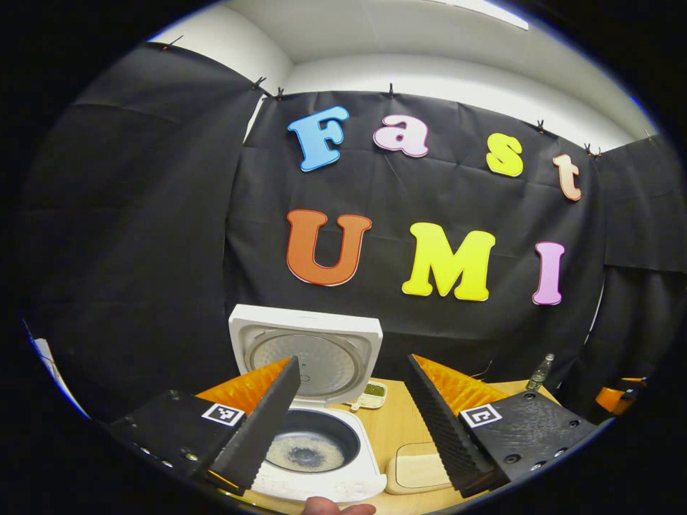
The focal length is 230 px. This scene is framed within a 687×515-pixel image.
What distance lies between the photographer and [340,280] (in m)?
0.80

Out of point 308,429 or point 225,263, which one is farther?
point 225,263

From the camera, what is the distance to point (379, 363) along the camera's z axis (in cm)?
76.2

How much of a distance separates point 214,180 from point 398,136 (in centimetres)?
71.6

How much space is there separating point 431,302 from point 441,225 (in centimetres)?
31.0

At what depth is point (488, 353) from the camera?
2.301 feet

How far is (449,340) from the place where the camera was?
0.72m

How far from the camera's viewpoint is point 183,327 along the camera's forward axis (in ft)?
2.11

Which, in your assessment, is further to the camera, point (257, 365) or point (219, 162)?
point (219, 162)

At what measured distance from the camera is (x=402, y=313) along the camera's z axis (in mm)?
760

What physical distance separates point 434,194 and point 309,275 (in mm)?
553

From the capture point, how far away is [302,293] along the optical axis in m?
0.82

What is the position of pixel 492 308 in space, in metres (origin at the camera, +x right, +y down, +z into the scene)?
(0.547, 0.216, 0.695)

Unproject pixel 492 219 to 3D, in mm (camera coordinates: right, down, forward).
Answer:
(538, -161, 692)

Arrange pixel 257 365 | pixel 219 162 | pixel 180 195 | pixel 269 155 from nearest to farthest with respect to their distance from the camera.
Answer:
pixel 257 365 < pixel 180 195 < pixel 219 162 < pixel 269 155

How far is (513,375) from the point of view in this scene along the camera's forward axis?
669 mm

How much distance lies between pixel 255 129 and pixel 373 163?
55.7 centimetres

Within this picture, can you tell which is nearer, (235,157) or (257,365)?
(257,365)

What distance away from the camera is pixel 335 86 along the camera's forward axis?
76.4 centimetres

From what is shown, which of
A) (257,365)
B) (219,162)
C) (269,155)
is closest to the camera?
(257,365)

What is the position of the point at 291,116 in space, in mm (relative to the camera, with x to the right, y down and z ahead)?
(-239, -688, 798)

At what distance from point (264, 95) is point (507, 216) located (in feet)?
4.13

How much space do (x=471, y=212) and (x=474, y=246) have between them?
14.1 centimetres
